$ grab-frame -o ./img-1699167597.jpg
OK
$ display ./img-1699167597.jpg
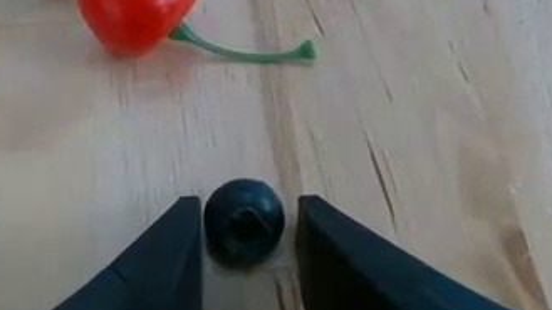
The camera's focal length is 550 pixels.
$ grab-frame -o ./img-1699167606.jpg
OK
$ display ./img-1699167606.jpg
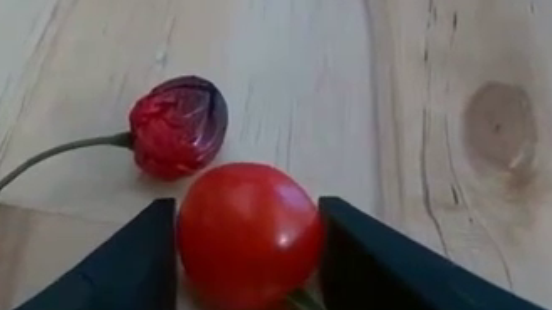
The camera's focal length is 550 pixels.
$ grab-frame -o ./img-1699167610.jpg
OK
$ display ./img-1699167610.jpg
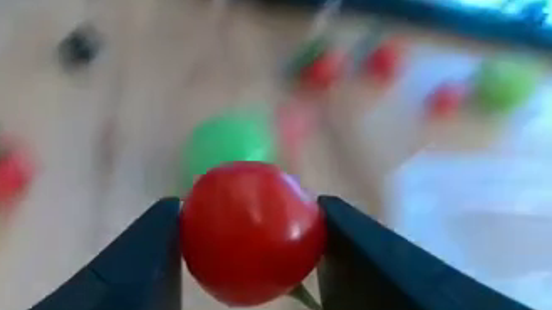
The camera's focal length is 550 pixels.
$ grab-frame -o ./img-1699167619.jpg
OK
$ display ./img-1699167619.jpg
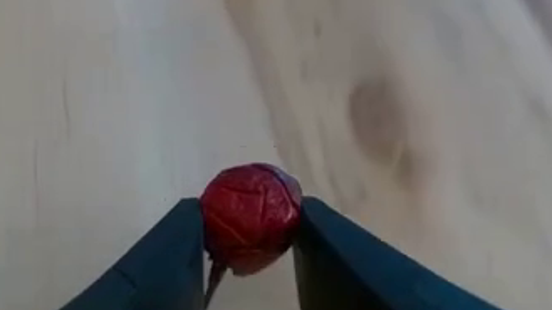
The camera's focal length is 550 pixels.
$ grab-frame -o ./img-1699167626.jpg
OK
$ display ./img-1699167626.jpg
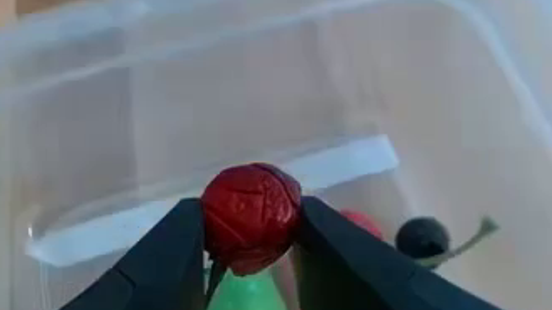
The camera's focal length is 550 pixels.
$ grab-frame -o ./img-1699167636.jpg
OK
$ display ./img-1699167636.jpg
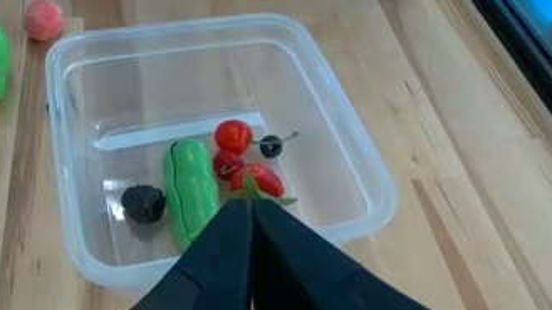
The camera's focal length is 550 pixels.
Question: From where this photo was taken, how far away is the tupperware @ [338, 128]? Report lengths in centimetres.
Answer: 33.9

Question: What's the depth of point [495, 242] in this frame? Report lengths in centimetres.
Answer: 37.8

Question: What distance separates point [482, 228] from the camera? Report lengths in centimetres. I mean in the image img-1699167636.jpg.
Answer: 38.2

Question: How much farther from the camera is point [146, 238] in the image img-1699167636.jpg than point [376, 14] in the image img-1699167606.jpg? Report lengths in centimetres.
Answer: 17.6

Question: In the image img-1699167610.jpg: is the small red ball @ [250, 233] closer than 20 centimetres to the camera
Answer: yes

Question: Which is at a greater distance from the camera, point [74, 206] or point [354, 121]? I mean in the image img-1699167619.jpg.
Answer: point [354, 121]

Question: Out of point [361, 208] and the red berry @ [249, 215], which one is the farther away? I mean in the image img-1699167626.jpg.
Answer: point [361, 208]

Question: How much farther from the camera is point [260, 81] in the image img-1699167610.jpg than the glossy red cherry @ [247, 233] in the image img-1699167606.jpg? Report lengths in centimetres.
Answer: 33.3

